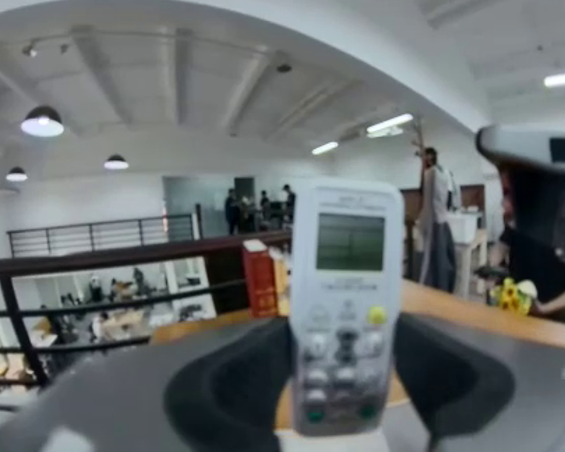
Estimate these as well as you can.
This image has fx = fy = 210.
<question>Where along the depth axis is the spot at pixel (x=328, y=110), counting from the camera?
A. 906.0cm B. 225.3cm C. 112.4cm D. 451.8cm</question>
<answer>D</answer>
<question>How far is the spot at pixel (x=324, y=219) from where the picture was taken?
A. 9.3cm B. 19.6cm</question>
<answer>A</answer>
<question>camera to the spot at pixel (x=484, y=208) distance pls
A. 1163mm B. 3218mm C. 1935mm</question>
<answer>B</answer>
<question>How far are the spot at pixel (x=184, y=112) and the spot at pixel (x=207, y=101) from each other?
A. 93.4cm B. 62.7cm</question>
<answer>A</answer>
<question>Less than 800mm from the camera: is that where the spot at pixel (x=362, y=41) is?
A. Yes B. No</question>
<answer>B</answer>
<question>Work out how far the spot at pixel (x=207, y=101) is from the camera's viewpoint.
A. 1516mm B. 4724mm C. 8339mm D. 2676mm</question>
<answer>B</answer>
